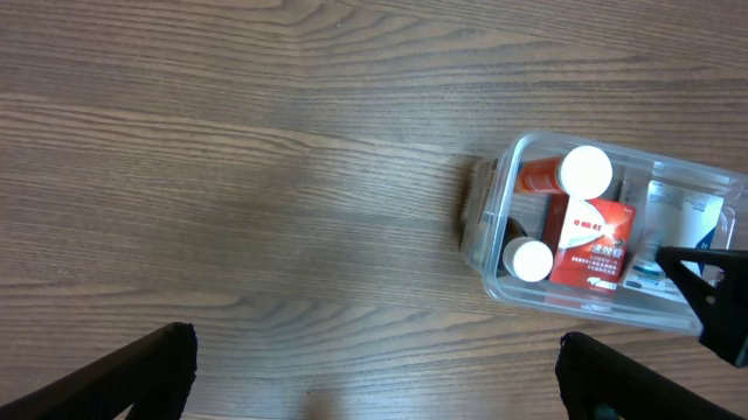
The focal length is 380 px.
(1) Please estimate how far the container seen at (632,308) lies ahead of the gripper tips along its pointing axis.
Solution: 18.9 cm
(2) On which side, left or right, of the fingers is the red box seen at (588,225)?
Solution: right
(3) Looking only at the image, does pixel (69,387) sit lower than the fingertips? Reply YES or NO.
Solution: YES
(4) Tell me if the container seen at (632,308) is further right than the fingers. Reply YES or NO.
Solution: YES
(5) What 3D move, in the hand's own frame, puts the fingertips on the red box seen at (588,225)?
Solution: right by 19.8 cm, down by 9.5 cm, forward by 23.9 cm
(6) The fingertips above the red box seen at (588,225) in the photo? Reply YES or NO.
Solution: NO
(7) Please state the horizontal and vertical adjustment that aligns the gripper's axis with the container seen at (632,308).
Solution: right by 22.7 cm, down by 15.1 cm
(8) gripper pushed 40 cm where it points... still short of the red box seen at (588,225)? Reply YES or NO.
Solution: NO
